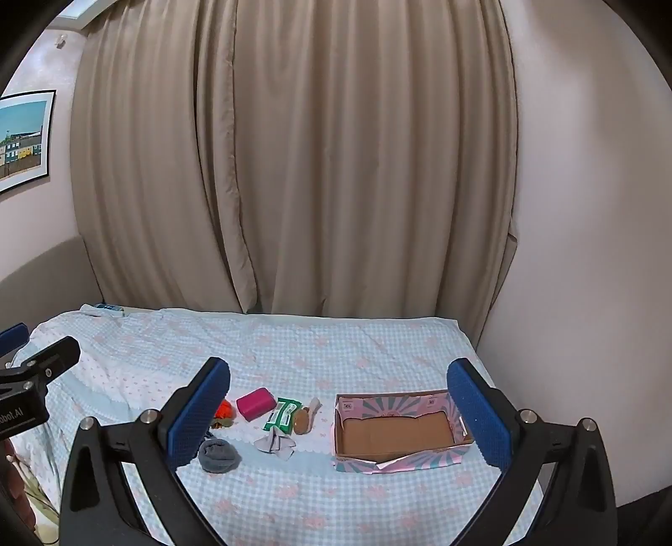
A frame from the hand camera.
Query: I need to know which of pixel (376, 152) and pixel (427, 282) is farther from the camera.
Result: pixel (427, 282)
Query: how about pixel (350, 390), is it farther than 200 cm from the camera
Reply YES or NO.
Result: NO
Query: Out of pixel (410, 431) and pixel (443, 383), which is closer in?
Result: pixel (410, 431)
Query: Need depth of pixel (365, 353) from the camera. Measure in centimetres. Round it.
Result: 81 cm
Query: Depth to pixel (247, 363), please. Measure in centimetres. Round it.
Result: 76 cm
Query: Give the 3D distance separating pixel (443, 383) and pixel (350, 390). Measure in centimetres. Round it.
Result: 29 cm
